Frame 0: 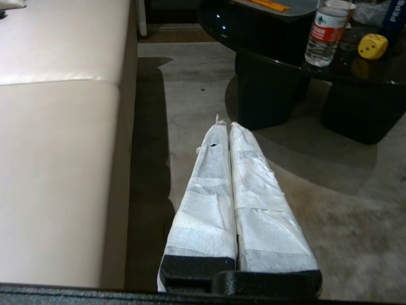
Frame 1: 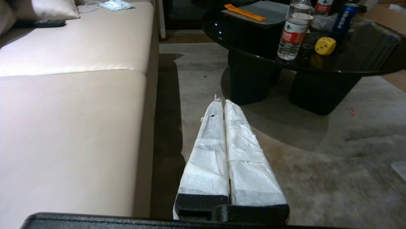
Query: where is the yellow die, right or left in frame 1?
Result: right
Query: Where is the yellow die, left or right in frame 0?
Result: right
